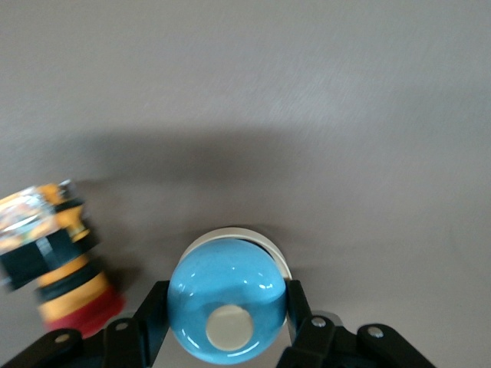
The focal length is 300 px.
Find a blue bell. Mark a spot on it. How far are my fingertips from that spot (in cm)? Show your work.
Where the fingertips would meet: pixel (227, 293), depth: about 16.4 cm
Blue bell: pixel (226, 307), depth: about 12.0 cm
Ahead = object depth - fingertip depth = 12.0 - 16.4 = -4.4 cm
Right of the fingertips: about 0.2 cm
Down from the fingertips: about -1.0 cm
Distance = sqrt(ahead^2 + right^2 + down^2) = sqrt((-4.4)^2 + 0.2^2 + (-1.0)^2) = 4.5 cm
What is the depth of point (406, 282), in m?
0.168
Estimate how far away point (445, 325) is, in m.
0.173
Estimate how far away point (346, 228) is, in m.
0.163
